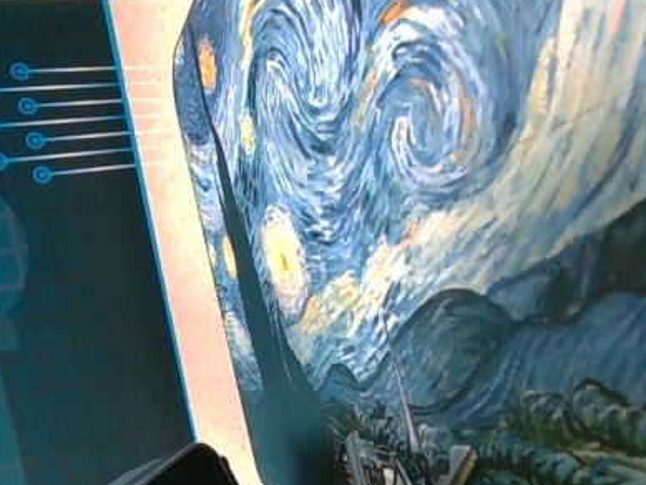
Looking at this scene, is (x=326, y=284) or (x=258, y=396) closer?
(x=326, y=284)

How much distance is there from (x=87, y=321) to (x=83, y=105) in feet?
0.780

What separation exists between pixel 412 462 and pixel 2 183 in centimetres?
70.9

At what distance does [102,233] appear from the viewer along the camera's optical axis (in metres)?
0.744

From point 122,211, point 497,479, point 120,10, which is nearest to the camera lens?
point 497,479

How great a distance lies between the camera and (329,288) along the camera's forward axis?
0.117m

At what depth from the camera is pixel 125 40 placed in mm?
655

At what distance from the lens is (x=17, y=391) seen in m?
0.690

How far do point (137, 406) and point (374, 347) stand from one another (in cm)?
68.4

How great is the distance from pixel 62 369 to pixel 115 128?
10.72 inches

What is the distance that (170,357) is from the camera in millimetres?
754

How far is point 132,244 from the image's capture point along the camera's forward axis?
29.66 inches

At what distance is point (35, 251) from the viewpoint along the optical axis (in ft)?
2.347

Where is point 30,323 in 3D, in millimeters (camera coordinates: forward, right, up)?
(704, -307, -86)

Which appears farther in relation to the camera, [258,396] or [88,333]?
[88,333]

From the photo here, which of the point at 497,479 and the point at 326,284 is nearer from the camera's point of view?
the point at 497,479

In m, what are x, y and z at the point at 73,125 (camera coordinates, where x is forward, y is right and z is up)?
(0.746, -0.270, 0.126)

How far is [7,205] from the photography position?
27.98 inches

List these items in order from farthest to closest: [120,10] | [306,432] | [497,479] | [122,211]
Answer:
[122,211], [120,10], [306,432], [497,479]

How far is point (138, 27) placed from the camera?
0.590m

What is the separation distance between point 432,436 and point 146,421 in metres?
0.698

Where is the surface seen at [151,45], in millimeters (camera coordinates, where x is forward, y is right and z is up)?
(555, -137, 158)
